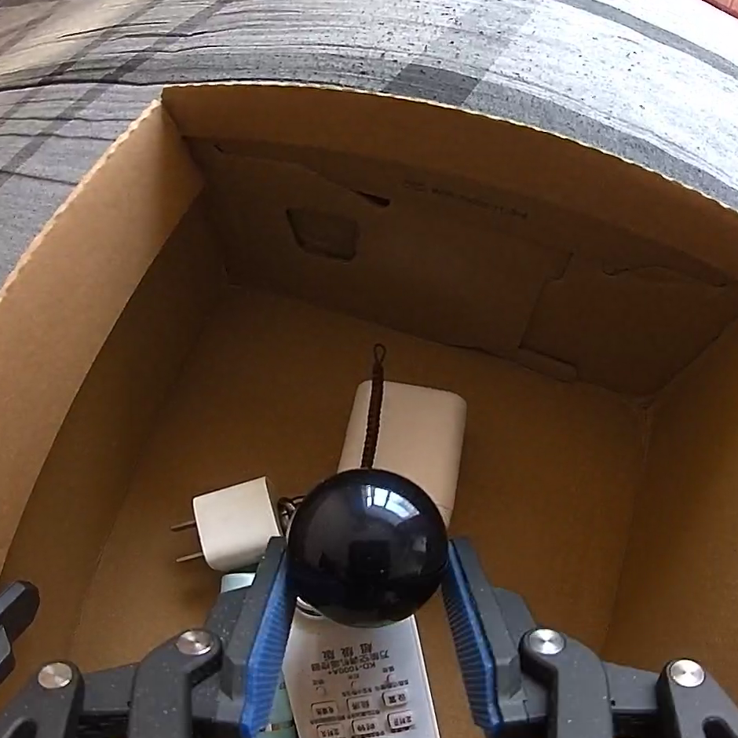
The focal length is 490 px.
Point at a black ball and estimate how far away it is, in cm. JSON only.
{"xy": [369, 549], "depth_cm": 10.1}
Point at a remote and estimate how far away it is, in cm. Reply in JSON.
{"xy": [360, 694], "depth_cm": 14.3}
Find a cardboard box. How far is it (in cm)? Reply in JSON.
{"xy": [635, 351], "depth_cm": 17.0}
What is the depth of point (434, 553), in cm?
10.5
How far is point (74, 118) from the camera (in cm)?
30.3
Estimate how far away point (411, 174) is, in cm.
13.6
